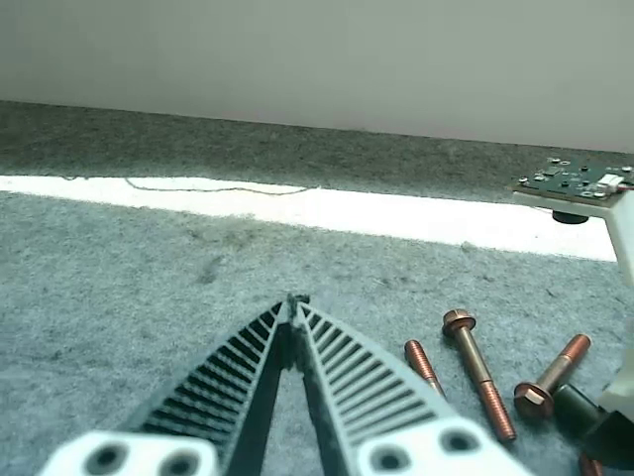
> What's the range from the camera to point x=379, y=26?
40.5 cm.
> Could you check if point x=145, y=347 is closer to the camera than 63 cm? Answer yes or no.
Yes.
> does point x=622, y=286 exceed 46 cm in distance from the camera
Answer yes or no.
No.
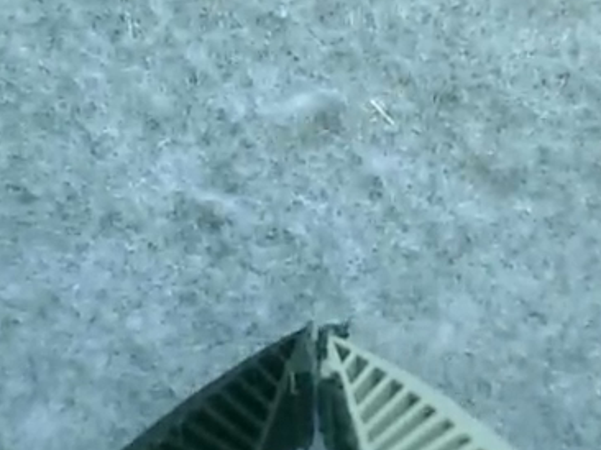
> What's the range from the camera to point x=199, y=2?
14.7 cm.
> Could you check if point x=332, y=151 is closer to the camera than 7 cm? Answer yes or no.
No.
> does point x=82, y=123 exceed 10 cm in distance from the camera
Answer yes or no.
Yes.
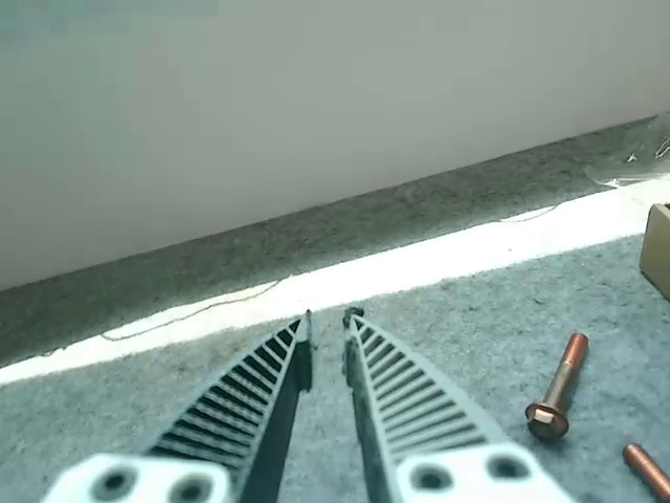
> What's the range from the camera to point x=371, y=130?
46.7 cm.
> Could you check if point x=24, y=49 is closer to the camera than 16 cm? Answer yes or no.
No.
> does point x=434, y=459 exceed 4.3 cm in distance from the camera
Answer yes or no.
Yes.
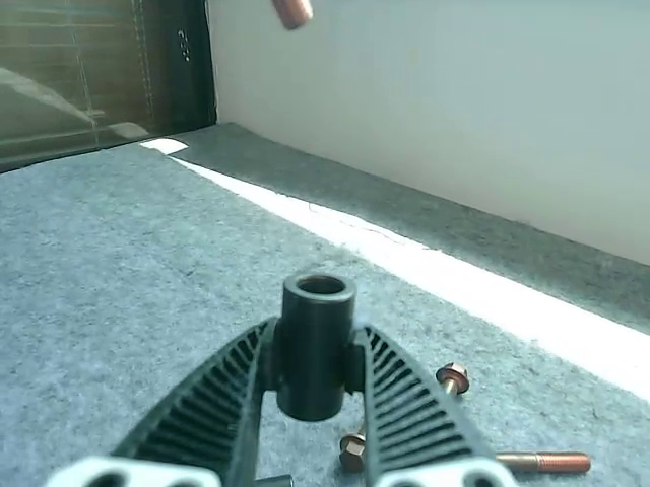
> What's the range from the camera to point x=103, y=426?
25.7 cm.
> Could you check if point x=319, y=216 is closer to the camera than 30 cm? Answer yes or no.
No.
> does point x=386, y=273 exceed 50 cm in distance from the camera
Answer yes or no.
No.
